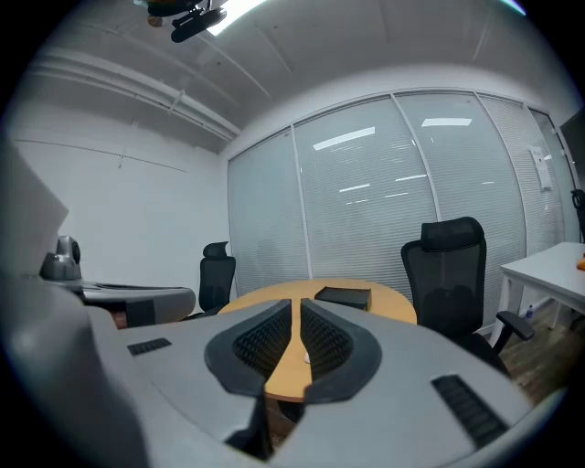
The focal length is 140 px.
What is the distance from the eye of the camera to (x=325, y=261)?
1147 mm

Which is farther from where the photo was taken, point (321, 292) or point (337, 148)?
point (337, 148)

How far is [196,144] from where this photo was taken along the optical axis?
5.189 feet

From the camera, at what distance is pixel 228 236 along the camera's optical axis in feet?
5.594

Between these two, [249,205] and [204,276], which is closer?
[204,276]

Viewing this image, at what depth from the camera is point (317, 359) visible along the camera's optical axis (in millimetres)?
78

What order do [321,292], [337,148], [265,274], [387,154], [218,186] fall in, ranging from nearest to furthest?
1. [321,292]
2. [387,154]
3. [337,148]
4. [265,274]
5. [218,186]

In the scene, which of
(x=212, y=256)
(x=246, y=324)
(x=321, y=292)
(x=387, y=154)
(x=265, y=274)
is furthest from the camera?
(x=265, y=274)

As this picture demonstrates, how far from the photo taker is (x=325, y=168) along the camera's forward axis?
1160 millimetres

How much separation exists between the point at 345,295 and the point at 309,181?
3.312 feet

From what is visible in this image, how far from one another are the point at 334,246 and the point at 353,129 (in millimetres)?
1086

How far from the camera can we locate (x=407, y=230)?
34.17 inches

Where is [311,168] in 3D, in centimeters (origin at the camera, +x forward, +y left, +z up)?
(122.2, -14.9, 60.5)

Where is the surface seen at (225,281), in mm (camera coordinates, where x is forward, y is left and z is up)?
(1110, 620, -434)

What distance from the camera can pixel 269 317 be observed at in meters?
0.078

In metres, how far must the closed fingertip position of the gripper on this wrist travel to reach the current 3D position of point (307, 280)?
1.105

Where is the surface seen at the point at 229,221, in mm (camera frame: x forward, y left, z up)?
(1714, 862, 150)

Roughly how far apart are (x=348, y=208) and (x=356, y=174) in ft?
0.994

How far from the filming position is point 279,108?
1399 mm

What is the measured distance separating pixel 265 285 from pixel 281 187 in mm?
1050

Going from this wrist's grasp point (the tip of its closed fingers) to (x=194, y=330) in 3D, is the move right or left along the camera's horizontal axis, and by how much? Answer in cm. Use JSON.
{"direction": "left", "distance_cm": 4.4}

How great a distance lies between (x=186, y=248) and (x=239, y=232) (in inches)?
25.31

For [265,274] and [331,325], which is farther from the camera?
[265,274]

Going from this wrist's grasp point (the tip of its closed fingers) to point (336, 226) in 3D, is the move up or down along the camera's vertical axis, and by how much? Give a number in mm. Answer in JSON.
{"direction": "up", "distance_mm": 109}

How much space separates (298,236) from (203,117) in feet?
6.440

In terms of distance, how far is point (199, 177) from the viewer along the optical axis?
1.594 m

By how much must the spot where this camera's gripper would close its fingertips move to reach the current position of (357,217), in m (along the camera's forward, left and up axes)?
(0.934, -0.504, 0.180)
